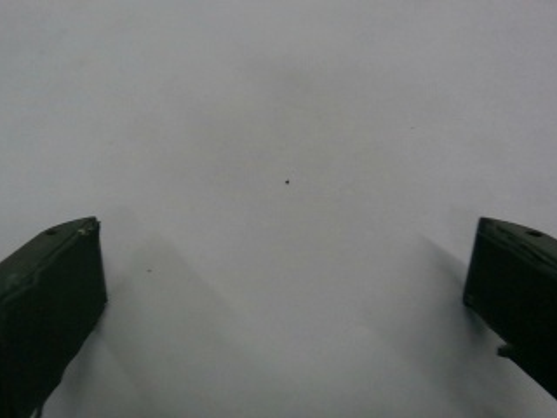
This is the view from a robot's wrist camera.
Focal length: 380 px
Estimate the distance from the camera to point (336, 288). Tell me briefly.
The depth is 100 millimeters.

distance from camera to point (540, 49)? Tell me briefly.
The depth is 140 millimeters.

When you look at this photo, can you tell me which of the two, point (373, 117) or point (310, 340), is positioned farther away from the camera that took it? Tell me briefly.
That would be point (373, 117).

